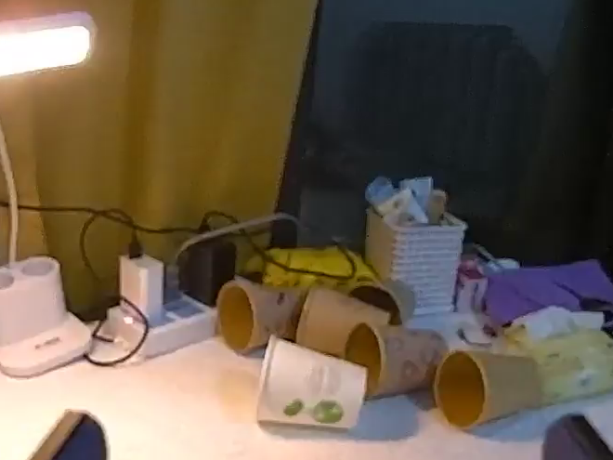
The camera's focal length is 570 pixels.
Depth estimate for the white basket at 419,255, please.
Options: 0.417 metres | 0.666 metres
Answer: 0.666 metres
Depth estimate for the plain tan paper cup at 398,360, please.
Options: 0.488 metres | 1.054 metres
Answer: 0.488 metres
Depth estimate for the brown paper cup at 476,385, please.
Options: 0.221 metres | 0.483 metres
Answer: 0.483 metres
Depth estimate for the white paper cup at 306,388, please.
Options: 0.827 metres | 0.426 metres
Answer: 0.426 metres
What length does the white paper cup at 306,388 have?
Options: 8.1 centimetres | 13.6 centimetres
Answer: 8.1 centimetres
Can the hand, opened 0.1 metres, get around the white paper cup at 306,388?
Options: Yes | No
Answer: Yes
